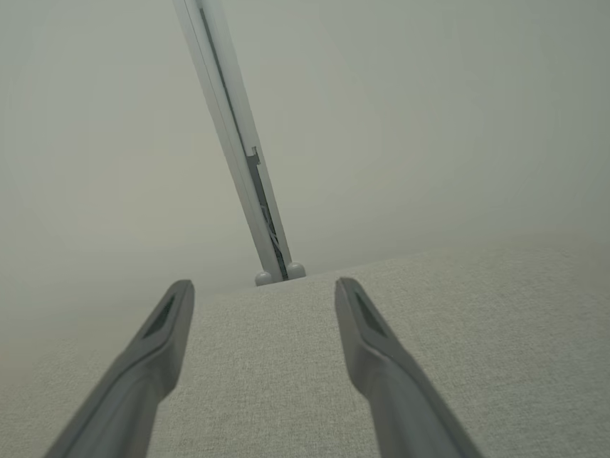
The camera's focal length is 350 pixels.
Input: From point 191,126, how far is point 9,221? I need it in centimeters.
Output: about 48.0 cm
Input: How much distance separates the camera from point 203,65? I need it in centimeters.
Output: about 63.0 cm
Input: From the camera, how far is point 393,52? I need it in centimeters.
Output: about 63.8 cm
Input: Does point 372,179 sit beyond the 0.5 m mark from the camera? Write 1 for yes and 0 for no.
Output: 1
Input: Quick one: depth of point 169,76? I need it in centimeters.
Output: about 63.0 cm
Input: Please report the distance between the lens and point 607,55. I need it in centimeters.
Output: about 64.6 cm
